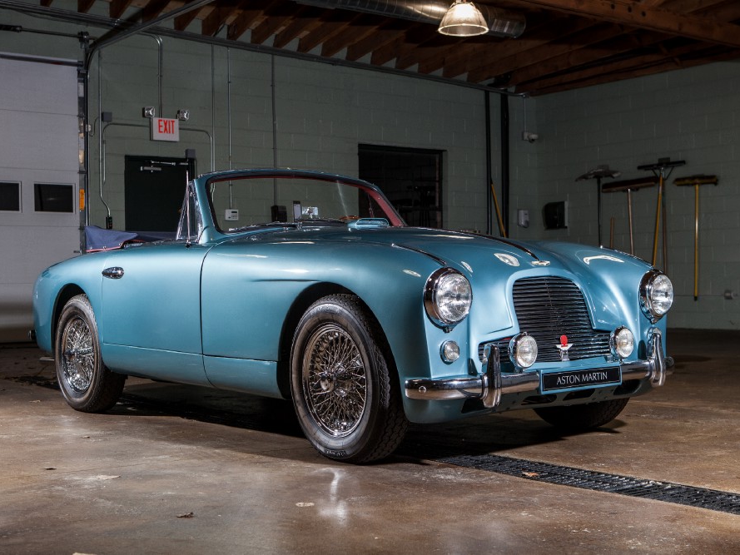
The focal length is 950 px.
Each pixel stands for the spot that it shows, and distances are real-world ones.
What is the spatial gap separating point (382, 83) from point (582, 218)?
3973 millimetres

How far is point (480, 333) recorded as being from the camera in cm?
346

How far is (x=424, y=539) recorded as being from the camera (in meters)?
2.58

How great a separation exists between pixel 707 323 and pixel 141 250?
10684mm

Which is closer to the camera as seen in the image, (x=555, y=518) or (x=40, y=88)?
(x=555, y=518)

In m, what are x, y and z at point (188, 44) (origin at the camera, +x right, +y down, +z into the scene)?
(-2.42, -3.11, 12.68)

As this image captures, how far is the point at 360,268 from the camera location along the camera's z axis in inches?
141

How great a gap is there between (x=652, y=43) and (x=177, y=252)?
9983mm

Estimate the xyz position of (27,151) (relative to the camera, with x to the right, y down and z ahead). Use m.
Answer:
(-3.94, -1.45, 10.99)

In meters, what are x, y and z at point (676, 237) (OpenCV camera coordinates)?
(4.57, -0.60, 14.05)

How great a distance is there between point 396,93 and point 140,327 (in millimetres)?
10539

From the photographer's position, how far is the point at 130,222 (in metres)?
12.3

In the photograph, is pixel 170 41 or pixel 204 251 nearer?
pixel 204 251

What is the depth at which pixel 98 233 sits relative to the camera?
650 centimetres

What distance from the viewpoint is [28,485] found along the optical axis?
11.0 ft

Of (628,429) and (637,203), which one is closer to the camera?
(628,429)

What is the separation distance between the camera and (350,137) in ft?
46.5

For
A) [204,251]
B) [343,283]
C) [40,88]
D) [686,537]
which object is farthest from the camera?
[40,88]

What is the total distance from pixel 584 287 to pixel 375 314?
37.9 inches

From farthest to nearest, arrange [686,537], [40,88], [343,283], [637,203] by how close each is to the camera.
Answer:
[637,203]
[40,88]
[343,283]
[686,537]

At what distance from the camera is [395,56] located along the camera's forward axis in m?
14.0

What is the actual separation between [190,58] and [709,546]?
11322 millimetres

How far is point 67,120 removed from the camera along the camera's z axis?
442 inches
